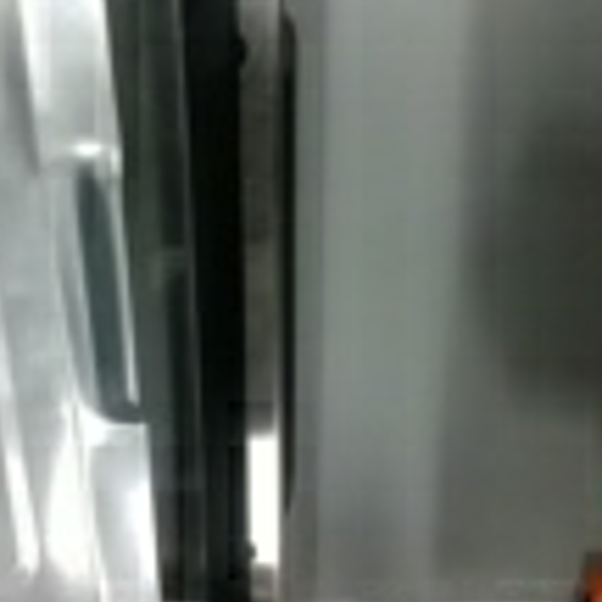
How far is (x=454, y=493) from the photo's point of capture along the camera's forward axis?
36.5 cm

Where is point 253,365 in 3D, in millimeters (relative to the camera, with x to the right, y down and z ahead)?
(-16, 22, 285)

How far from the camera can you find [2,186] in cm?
26.8

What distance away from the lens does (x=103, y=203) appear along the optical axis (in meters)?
0.268

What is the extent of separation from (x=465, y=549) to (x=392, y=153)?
0.600ft

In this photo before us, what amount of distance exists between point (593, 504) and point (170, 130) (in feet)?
0.787

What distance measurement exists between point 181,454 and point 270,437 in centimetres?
3.3

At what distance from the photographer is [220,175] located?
262mm

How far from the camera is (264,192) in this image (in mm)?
263

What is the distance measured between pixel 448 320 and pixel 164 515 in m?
0.131

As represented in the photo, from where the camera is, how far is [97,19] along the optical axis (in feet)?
0.821

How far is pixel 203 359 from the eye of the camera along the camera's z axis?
0.937 feet

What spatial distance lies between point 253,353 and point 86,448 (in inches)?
2.76

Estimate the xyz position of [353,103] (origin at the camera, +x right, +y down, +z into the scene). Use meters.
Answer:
(0.019, -0.070, 0.301)

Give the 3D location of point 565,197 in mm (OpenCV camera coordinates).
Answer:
(98, -38, 311)

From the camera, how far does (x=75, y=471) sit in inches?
11.92

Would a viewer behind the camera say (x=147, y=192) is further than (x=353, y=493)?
No

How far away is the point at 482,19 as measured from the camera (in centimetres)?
29.0

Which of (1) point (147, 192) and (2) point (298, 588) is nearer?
(1) point (147, 192)

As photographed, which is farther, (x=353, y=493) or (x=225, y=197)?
(x=353, y=493)

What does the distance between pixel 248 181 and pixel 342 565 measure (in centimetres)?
20.1
